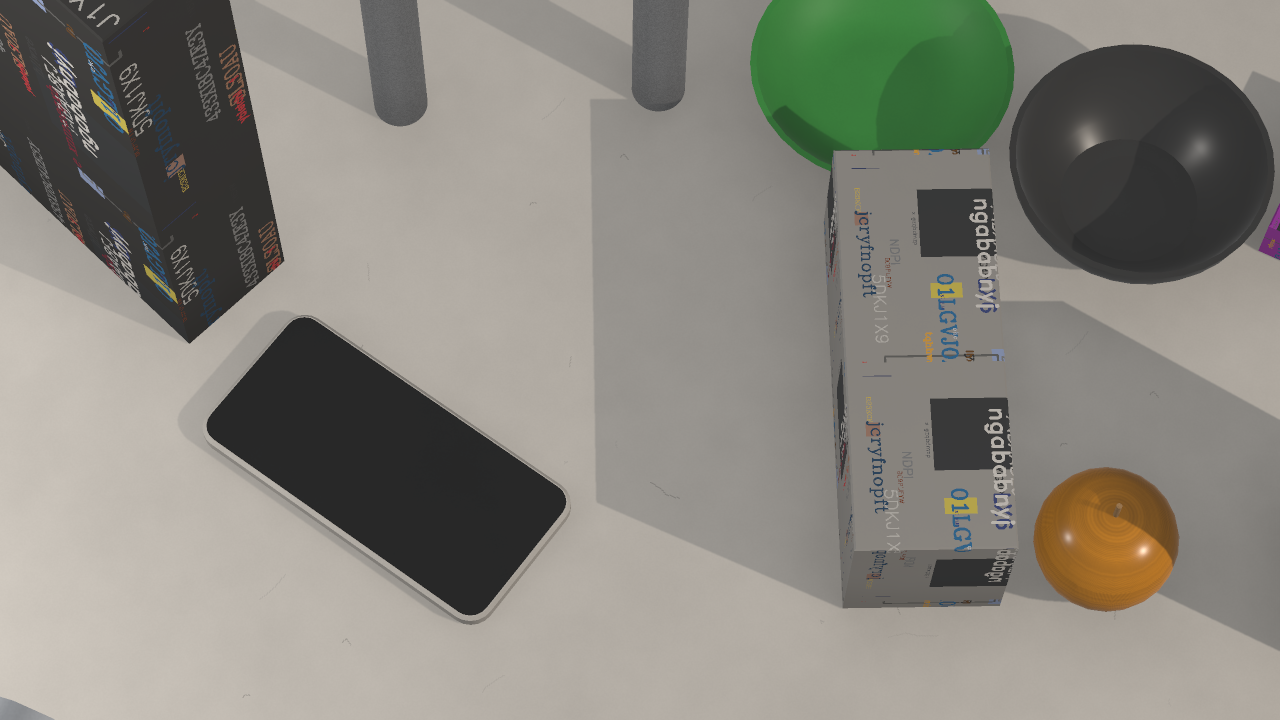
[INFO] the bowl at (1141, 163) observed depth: 1.5 m
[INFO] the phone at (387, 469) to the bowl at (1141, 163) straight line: 0.4 m
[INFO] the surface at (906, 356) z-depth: 1.3 m
